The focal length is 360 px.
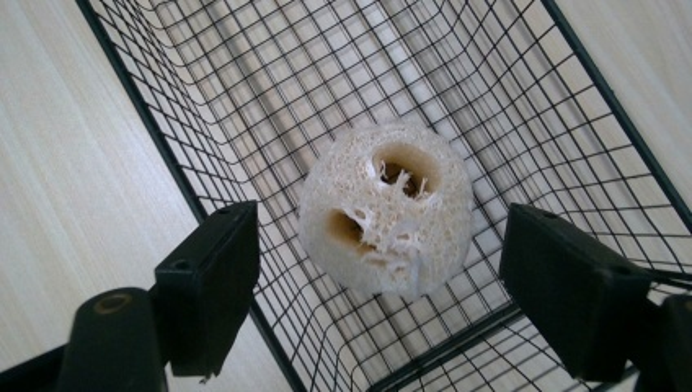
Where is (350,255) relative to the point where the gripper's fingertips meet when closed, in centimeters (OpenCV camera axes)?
(-0.7, 1.3, 0.4)

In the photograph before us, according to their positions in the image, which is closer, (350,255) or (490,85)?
(350,255)

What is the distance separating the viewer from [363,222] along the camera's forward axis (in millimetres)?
122

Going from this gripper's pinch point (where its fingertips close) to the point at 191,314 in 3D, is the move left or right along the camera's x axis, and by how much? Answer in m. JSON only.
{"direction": "left", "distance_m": 0.037}

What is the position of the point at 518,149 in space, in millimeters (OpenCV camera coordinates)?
(97, -26, 199)

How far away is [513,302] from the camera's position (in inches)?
7.64

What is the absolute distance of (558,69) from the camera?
20.0 cm

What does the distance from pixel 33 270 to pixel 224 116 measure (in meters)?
0.139

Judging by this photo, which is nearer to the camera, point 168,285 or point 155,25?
point 168,285

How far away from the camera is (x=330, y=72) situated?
0.203 m

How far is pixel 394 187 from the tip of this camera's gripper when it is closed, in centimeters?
1.6

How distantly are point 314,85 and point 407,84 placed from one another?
2.09 inches

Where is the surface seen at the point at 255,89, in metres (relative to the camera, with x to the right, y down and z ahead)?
(-0.052, -0.061, 0.203)

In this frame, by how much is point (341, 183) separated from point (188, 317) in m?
0.070

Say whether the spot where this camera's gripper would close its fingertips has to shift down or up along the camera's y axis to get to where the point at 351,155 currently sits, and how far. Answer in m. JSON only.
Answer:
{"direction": "up", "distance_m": 0.020}

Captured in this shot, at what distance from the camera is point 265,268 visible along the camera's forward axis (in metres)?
0.199

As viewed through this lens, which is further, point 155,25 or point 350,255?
point 155,25

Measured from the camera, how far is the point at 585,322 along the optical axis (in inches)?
2.68

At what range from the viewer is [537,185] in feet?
0.648

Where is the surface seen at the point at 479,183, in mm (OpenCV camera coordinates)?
(75, -7, 198)

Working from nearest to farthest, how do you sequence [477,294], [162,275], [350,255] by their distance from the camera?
[162,275] < [350,255] < [477,294]

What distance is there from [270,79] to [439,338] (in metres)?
0.174

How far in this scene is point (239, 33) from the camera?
8.06 inches

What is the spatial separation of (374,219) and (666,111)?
19.6 centimetres

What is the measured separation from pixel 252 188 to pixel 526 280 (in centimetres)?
15.1

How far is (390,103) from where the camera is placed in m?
0.201

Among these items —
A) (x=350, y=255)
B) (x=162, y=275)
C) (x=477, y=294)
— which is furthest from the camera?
(x=477, y=294)
